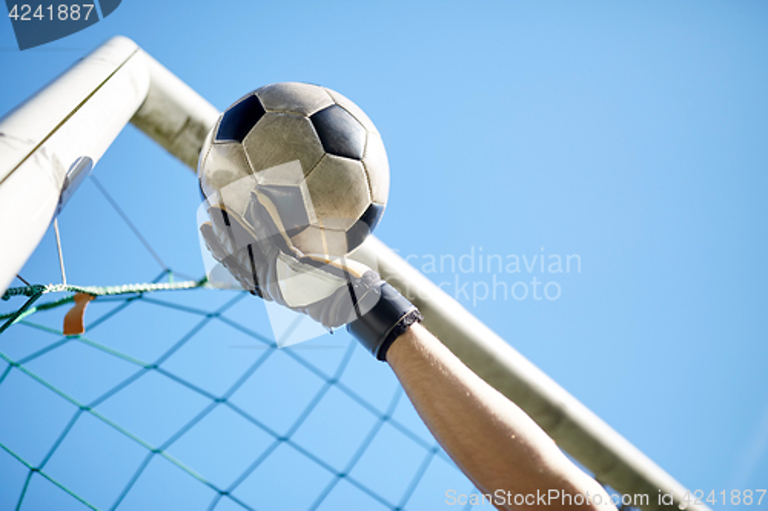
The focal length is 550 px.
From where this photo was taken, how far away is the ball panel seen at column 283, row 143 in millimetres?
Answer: The depth of the ball panel seen at column 283, row 143 is 634 mm.
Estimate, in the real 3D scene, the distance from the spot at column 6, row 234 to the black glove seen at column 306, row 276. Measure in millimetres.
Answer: The distance of the spot at column 6, row 234 from the black glove seen at column 306, row 276 is about 266 mm.
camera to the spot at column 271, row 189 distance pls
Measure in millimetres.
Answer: The distance from the camera to the spot at column 271, row 189 comes out to 615 mm.
